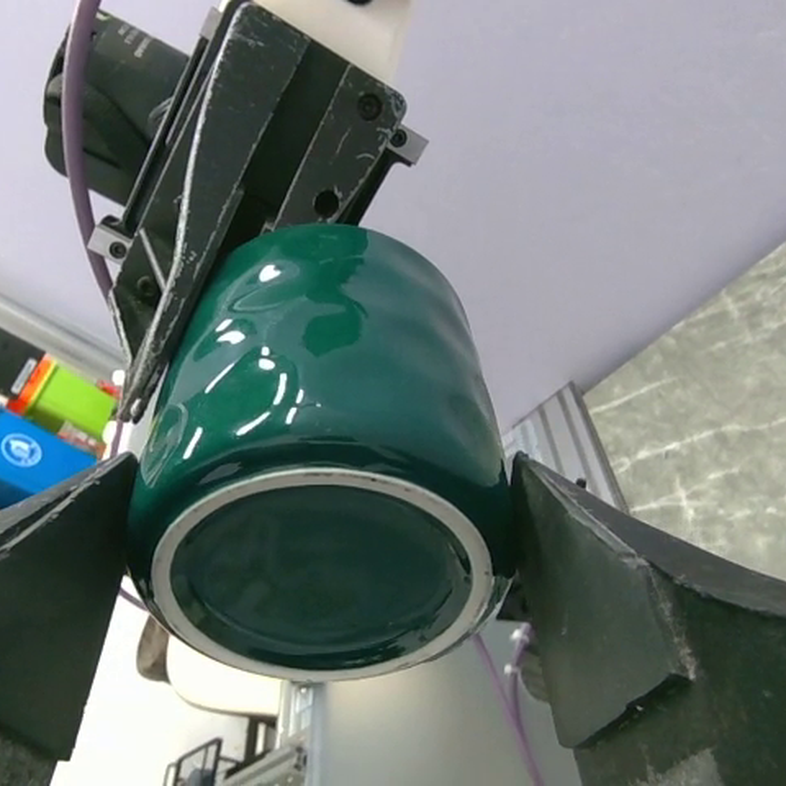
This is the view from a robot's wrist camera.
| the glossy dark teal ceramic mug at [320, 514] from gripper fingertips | 3cm |
